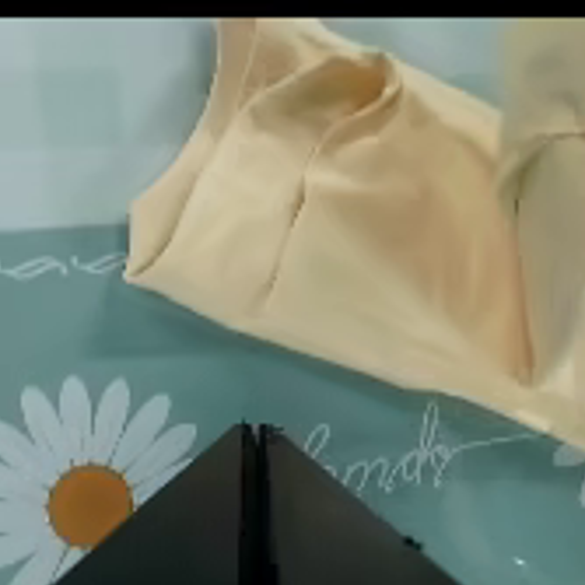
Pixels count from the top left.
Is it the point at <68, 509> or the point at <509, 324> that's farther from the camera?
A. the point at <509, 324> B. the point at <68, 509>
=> A. the point at <509, 324>
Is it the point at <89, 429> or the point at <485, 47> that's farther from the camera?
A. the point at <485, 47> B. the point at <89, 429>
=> A. the point at <485, 47>
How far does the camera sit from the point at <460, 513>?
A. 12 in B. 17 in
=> B. 17 in
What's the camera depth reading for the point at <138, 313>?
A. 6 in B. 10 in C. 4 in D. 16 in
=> D. 16 in
